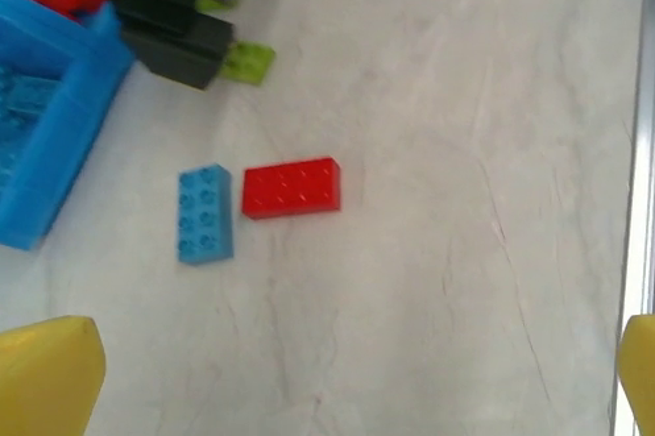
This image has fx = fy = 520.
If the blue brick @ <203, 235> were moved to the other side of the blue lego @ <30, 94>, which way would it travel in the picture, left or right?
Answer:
left
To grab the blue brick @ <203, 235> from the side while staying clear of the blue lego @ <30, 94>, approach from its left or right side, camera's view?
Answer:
right
